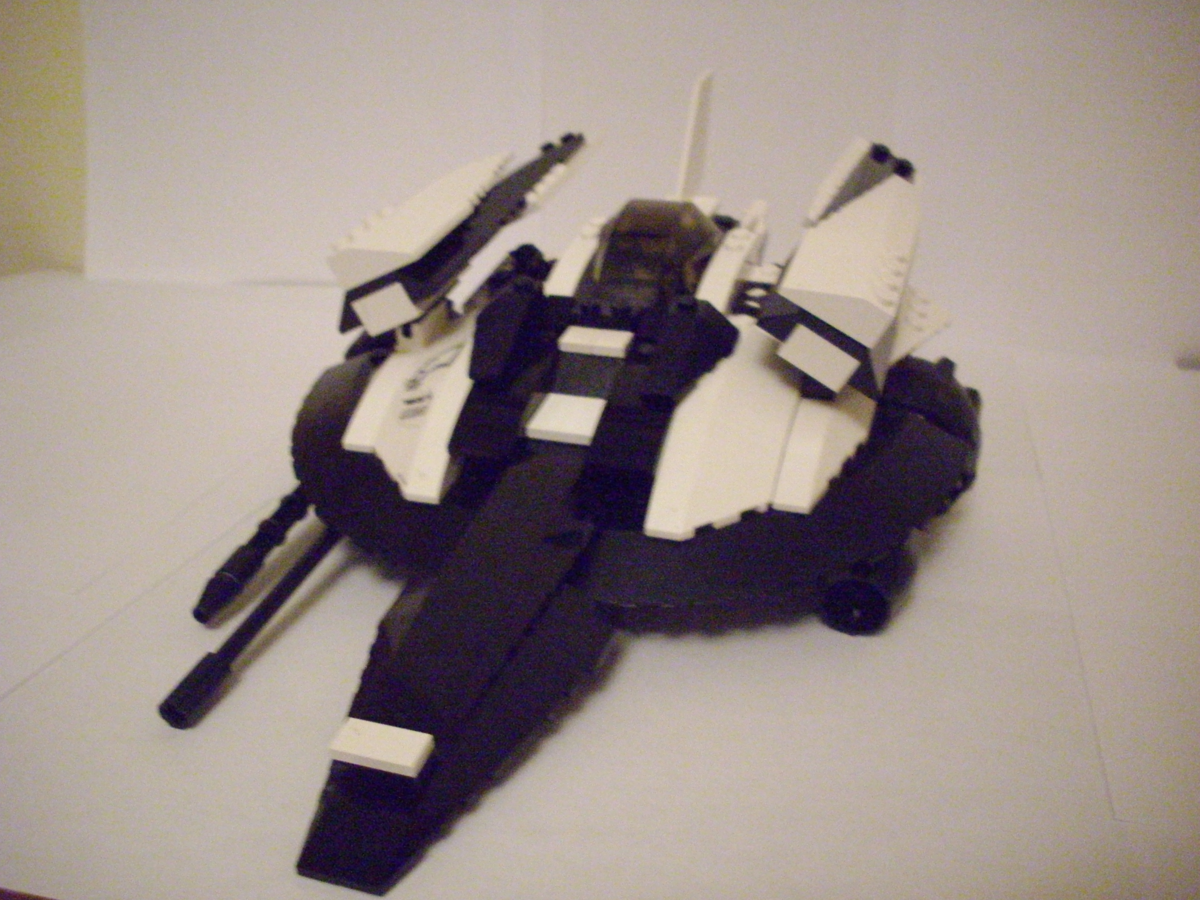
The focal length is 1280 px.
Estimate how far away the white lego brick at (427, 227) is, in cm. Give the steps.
Opposite edges: (328, 261), (509, 156)
Actual size ~ 5.7 cm
Size in pixels = sqrt((509 - 328)**2 + (261 - 156)**2) = 209 px
Distance from the camera = focal length * actual size / size in pixels = 1280 * 5.7 / 209 = 34.9 cm
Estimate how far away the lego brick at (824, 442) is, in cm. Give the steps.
Opposite edges: (846, 388), (808, 512)
Actual size ~ 3.1 cm
Size in pixels = sqrt((846 - 808)**2 + (512 - 388)**2) = 130 px
Distance from the camera = focal length * actual size / size in pixels = 1280 * 3.1 / 130 = 30.5 cm
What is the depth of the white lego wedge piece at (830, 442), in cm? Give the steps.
Opposite edges: (847, 387), (808, 513)
Actual size ~ 3.2 cm
Size in pixels = sqrt((847 - 808)**2 + (513 - 387)**2) = 132 px
Distance from the camera = focal length * actual size / size in pixels = 1280 * 3.2 / 132 = 31.0 cm
